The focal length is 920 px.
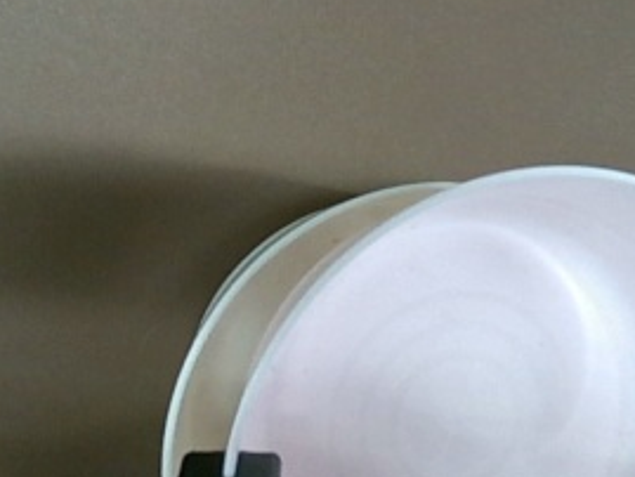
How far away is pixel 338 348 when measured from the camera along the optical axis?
199mm

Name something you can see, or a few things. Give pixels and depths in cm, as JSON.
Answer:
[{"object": "white bowl", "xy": [260, 279], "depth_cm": 21.4}, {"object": "pink bowl", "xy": [539, 412], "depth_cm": 20.8}]

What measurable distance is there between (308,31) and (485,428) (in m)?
0.10

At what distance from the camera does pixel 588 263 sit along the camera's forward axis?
19.3cm

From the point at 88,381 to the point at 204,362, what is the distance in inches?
1.24

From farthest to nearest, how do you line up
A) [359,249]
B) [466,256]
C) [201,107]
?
[201,107] > [466,256] > [359,249]

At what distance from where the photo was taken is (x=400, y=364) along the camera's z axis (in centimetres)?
20.2

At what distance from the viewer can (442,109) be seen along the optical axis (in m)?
0.24

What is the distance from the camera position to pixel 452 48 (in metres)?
0.23

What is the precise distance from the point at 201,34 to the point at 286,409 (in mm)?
89

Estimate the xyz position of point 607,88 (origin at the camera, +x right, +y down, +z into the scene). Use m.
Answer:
(0.079, -0.041, 0.249)

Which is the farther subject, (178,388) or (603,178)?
(178,388)

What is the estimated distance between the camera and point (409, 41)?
230mm

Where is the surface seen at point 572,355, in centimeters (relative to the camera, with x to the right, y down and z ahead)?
(5.6, 2.5, 20.5)

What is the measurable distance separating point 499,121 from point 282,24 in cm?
6.4

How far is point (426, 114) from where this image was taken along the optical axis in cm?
23.5

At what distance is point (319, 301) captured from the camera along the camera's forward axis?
0.20m
